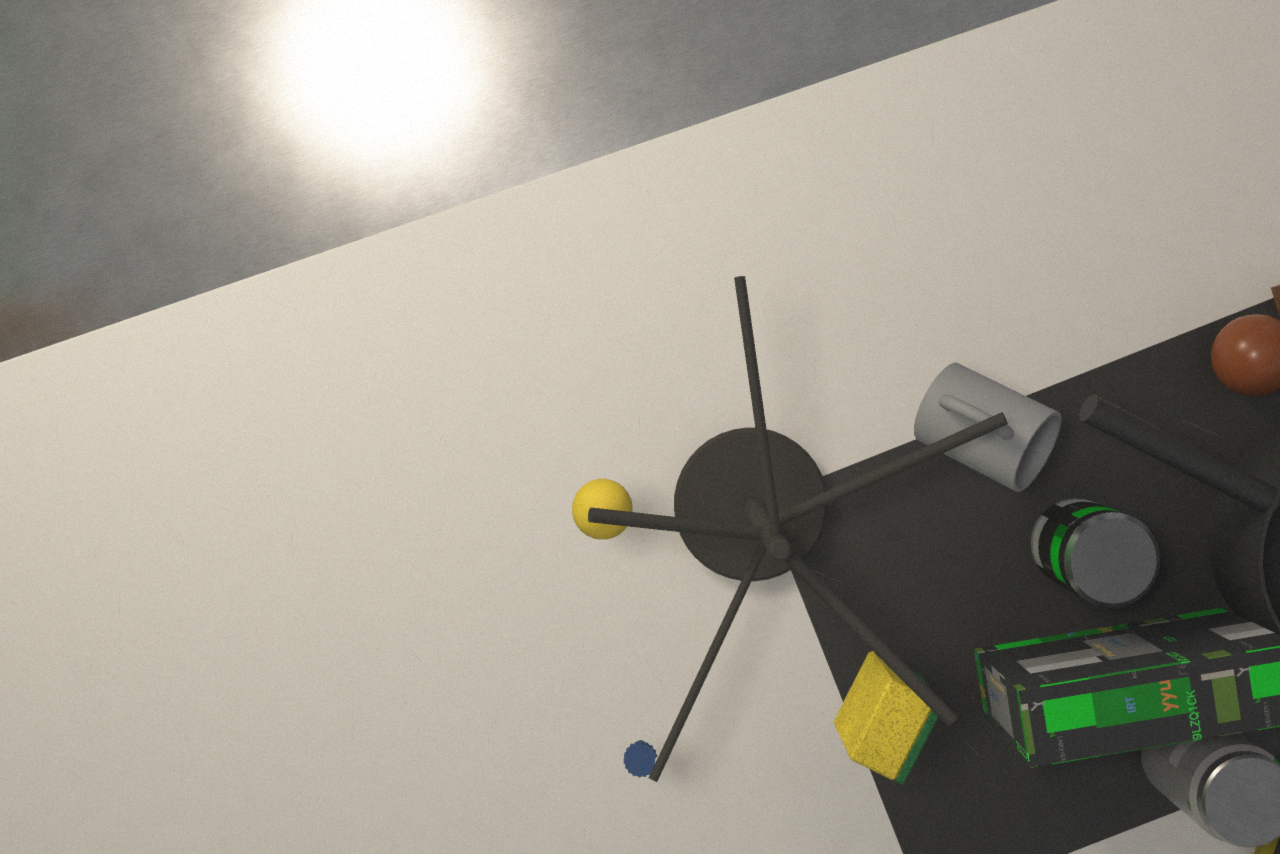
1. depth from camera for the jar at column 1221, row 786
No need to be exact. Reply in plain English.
Its depth is about 1.16 m.
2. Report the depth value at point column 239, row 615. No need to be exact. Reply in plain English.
About 1.29 m.
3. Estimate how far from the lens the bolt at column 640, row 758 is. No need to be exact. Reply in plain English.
It's 1.08 m away.
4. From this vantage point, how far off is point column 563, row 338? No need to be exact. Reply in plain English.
It's 1.28 m away.
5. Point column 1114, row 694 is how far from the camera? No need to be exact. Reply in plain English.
Depth: 1.14 m.
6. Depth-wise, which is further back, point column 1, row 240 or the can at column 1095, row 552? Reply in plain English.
point column 1, row 240
